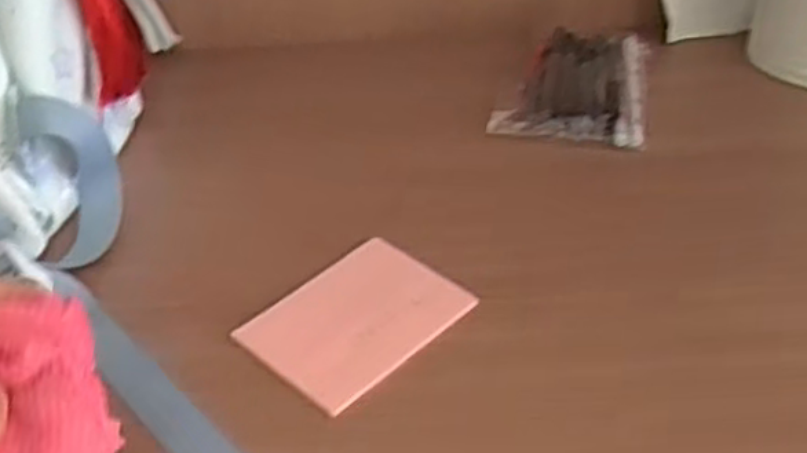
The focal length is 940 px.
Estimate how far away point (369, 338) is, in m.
0.47
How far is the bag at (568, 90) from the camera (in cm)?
62.2
